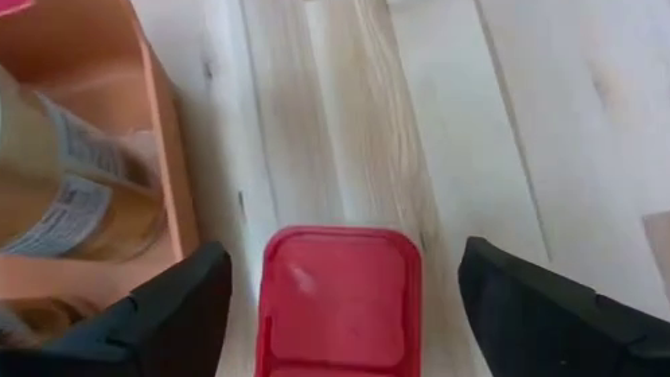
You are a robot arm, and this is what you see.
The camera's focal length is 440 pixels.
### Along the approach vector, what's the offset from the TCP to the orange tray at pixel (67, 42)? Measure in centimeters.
13.3 centimeters

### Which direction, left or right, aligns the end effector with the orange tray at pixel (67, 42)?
left

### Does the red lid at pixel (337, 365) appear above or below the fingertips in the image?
below

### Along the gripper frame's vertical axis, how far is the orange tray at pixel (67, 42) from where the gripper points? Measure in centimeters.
4.9 centimeters up

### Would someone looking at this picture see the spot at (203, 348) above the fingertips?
no

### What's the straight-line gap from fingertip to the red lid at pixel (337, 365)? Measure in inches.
1.2 inches

